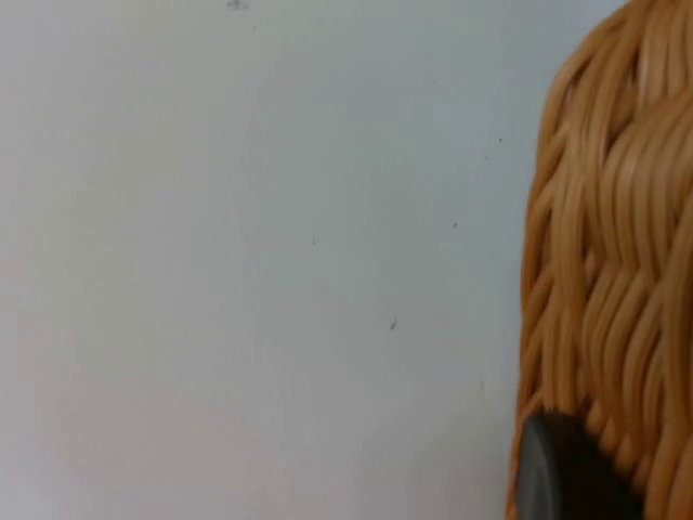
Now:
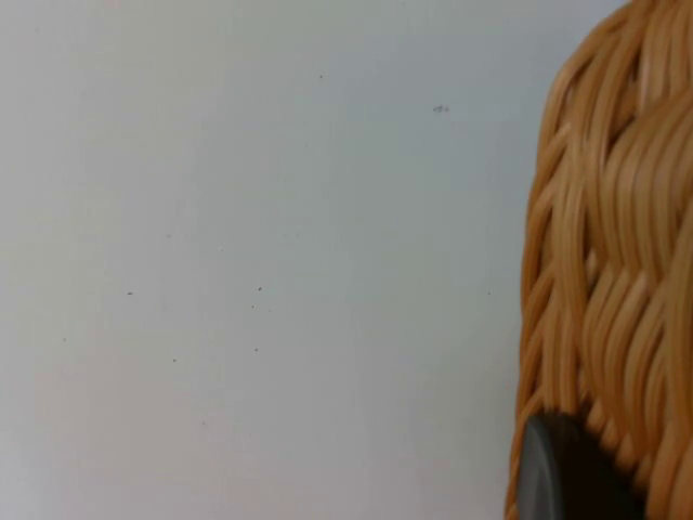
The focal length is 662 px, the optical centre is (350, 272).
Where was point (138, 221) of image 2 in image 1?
out of view
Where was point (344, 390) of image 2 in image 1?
[99, 368]
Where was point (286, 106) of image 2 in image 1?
out of view
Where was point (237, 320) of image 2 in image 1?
out of view
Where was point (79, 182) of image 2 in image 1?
out of view
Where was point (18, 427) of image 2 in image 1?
out of view
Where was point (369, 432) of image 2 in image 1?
[137, 427]
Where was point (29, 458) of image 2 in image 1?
out of view
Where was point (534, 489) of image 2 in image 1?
on the gripper
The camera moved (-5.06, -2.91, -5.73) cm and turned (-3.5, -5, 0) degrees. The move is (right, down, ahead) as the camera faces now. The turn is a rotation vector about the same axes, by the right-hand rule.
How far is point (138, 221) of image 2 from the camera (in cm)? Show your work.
Same point in image 1: out of view, so can't triangulate
Depth by eye: about 21.5 cm
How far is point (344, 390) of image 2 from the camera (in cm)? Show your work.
Same point in image 1: (99, 368)
Lens distortion: small
Corrected for the turn = (99, 368) rotated by (3.5, 5, 0) degrees = (165, 325)
Disparity in x = 165 - 344 = -179 px
Pixels from centre = 165 - 350 = -185 px
Depth = (focal length * move right - pixels from centre * move ahead) / disparity = (662 * (-5.06) - (-185) * (-5.73)) / (-179) = (-3349.72 - 1060.05) / (-179) = -4409.77 / (-179) = 24.6 cm
